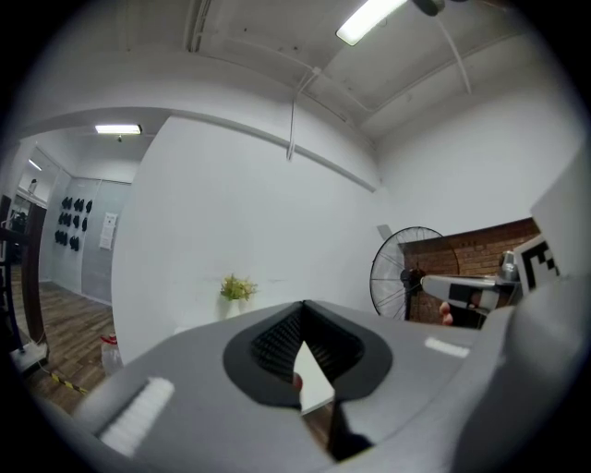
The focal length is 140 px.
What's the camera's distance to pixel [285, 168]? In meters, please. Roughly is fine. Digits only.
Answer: 1.05
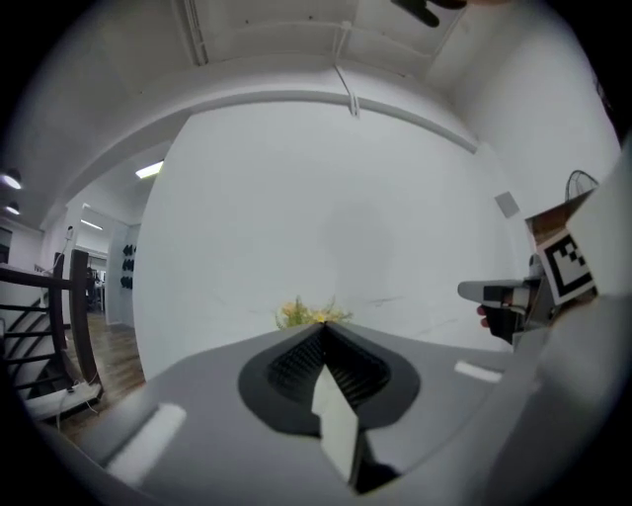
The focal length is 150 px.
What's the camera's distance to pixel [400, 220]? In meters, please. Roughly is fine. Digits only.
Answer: 0.54
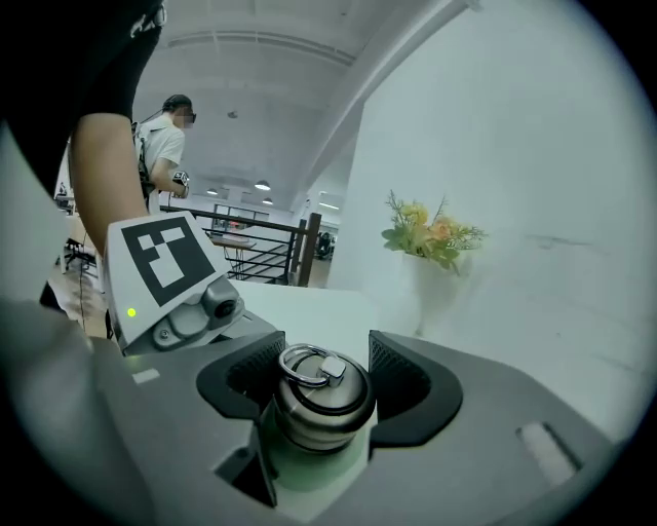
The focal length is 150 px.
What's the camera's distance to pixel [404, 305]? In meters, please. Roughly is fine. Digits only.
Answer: 0.32
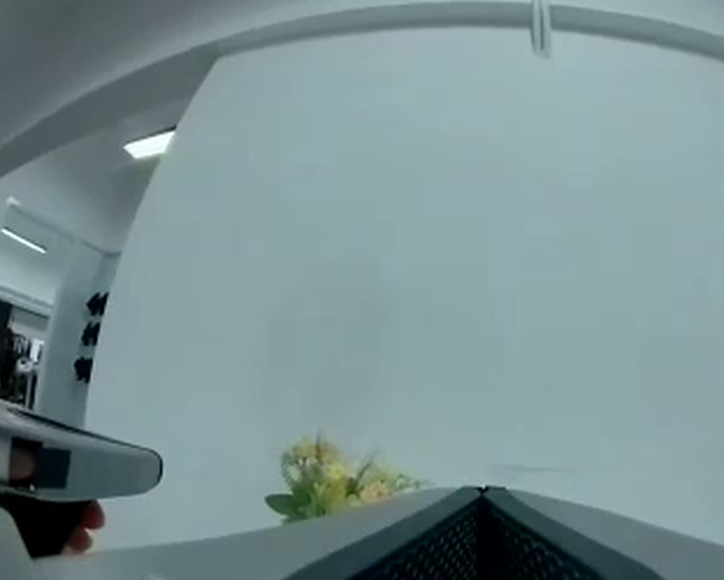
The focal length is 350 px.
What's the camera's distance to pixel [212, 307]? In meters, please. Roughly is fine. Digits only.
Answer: 0.75
